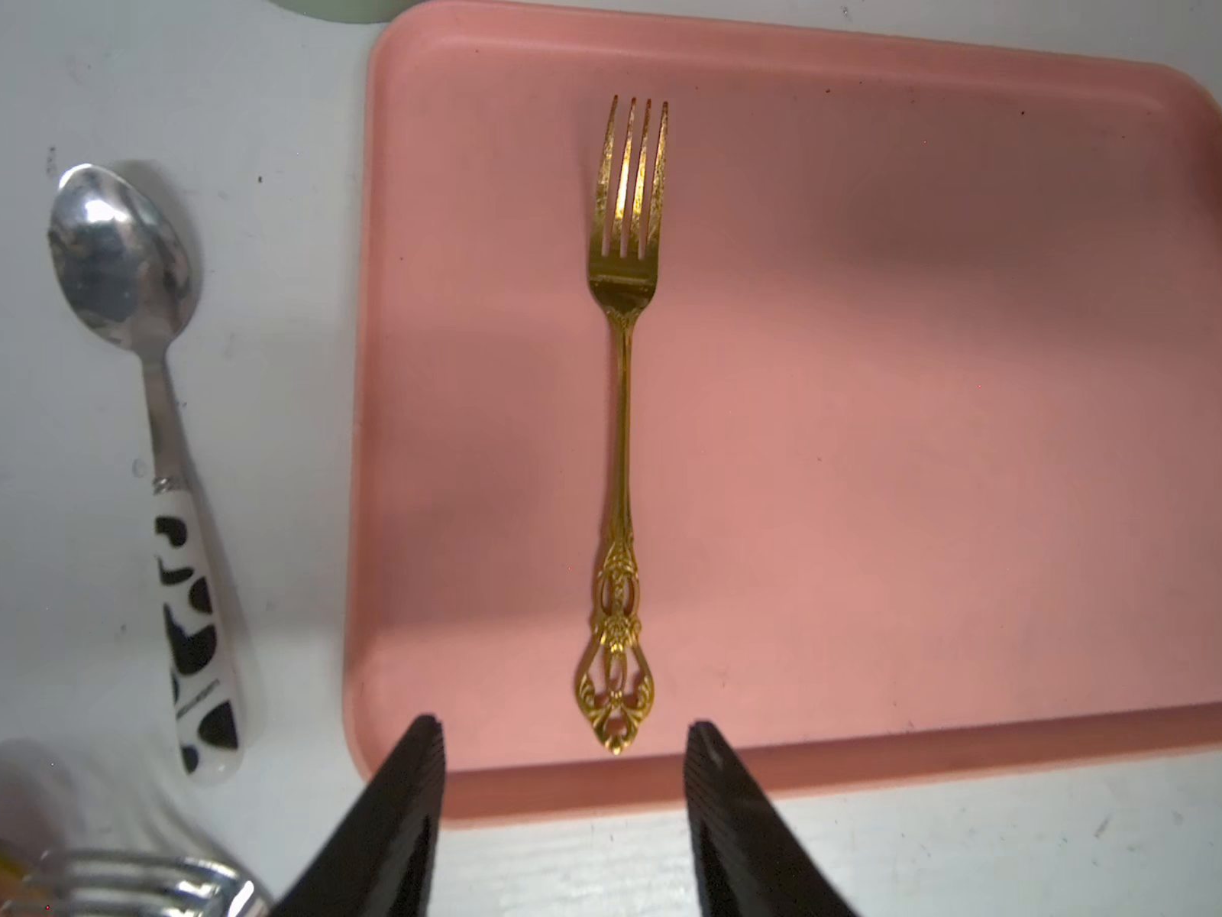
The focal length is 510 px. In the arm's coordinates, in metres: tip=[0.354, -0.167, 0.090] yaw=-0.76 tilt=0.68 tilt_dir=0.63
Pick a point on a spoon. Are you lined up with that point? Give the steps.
Spoon: pixel (122, 265)
Where the gripper would land if it went straight down: (536, 661)
Gap right in the picture ≈ -0.137 m
Gap up in the picture ≈ 0.119 m
Picture right, in the arm's axes = (cos(yaw), sin(yaw)) = (cos(-0.76), sin(-0.76)) = (0.725, -0.689)
Picture up, in the arm's axes = (-sin(yaw), cos(yaw)) = (0.689, 0.725)
Move = gap right · picture right + gap up · picture up = -0.137 · (0.725, -0.689) + 0.119 · (0.689, 0.725) = (-0.017, 0.181) m
New position = tip + move = (0.354, -0.167) + (-0.017, 0.181) = (0.337, 0.014) m
Distance to move = √((-0.017)² + 0.181²) = 0.182 m
Lined up (within 0.02 m)? 0.182 ≥ 0.02, so no
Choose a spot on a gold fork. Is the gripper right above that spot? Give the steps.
Gold fork: pixel (621, 262)
Where the gripper would land if it went straight down: (536, 661)
Gap right in the picture ≈ 0.030 m
Gap up in the picture ≈ 0.134 m
Picture right, in the arm's axes = (cos(yaw), sin(yaw)) = (cos(-0.76), sin(-0.76)) = (0.725, -0.689)
Picture up, in the arm's axes = (-sin(yaw), cos(yaw)) = (0.689, 0.725)
Move = gap right · picture right + gap up · picture up = 0.030 · (0.725, -0.689) + 0.134 · (0.689, 0.725) = (0.114, 0.076) m
New position = tip + move = (0.354, -0.167) + (0.114, 0.076) = (0.468, -0.091) m
Distance to move = √(0.114² + 0.076²) = 0.137 m
Lined up (within 0.02 m)? 0.137 ≥ 0.02, so no
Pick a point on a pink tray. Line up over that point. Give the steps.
Pink tray: pixel (972, 444)
Where the gripper would land if it went straight down: (536, 661)
Gap right in the picture ≈ 0.172 m
Gap up in the picture ≈ 0.072 m
Picture right, in the arm's axes = (cos(yaw), sin(yaw)) = (cos(-0.76), sin(-0.76)) = (0.725, -0.689)
Picture up, in the arm's axes = (-sin(yaw), cos(yaw)) = (0.689, 0.725)
Move = gap right · picture right + gap up · picture up = 0.172 · (0.725, -0.689) + 0.072 · (0.689, 0.725) = (0.174, -0.066) m
New position = tip + move = (0.354, -0.167) + (0.174, -0.066) = (0.528, -0.233) m
Distance to move = √(0.174² + (-0.066)²) = 0.186 m
Lined up already (within 0.02 m)? 0.186 ≥ 0.02, so no
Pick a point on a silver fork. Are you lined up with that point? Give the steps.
Silver fork: pixel (82, 883)
Where the gripper would land if it went straight down: (536, 661)
Gap right in the picture ≈ -0.129 m
Gap up in the picture ≈ -0.053 m
Picture right, in the arm's axes = (cos(yaw), sin(yaw)) = (cos(-0.76), sin(-0.76)) = (0.725, -0.689)
Picture up, in the arm's axes = (-sin(yaw), cos(yaw)) = (0.689, 0.725)
Move = gap right · picture right + gap up · picture up = -0.129 · (0.725, -0.689) + (-0.053) · (0.689, 0.725) = (-0.130, 0.050) m
New position = tip + move = (0.354, -0.167) + (-0.130, 0.050) = (0.224, -0.117) m
Distance to move = √((-0.130)² + 0.050²) = 0.139 m
Lined up (within 0.02 m)? 0.139 ≥ 0.02, so no
